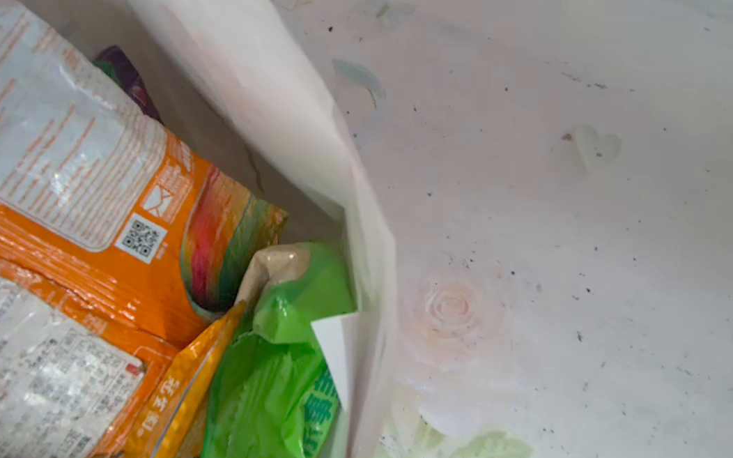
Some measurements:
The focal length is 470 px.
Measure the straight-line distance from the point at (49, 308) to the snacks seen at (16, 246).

18 mm

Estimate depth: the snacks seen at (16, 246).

122 mm

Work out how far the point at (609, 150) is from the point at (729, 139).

86 mm

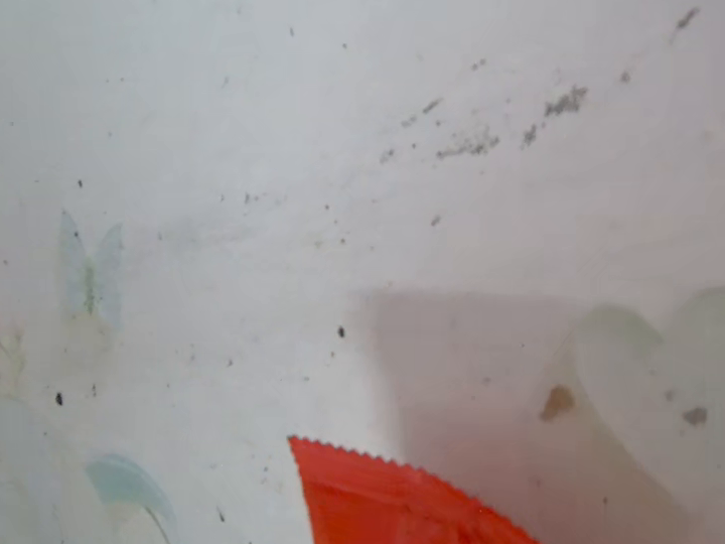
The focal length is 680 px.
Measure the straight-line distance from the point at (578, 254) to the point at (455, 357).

33 mm

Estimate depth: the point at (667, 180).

99 mm

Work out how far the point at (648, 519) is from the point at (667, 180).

51 mm

